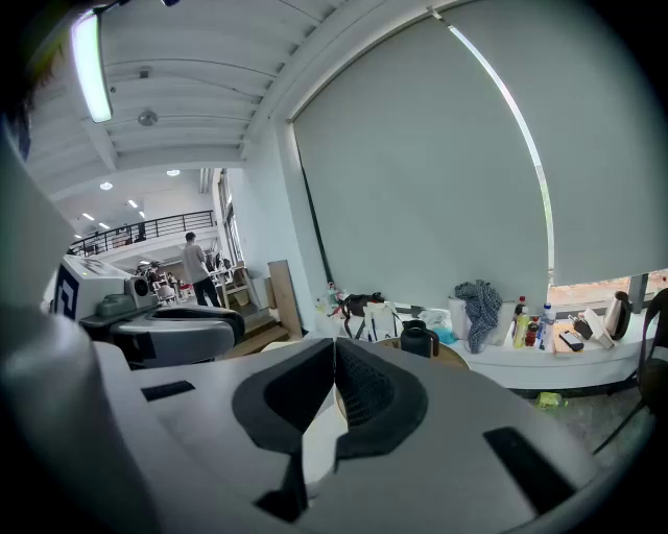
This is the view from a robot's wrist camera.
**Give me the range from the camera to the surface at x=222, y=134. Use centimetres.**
151.5 centimetres

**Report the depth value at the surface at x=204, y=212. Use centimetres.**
537.2 centimetres

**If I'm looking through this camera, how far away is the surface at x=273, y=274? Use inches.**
81.9 inches

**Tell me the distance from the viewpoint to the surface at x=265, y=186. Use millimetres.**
1690 millimetres

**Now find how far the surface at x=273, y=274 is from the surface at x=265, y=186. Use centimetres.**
114.8 centimetres

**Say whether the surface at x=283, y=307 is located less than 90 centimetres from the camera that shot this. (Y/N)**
N

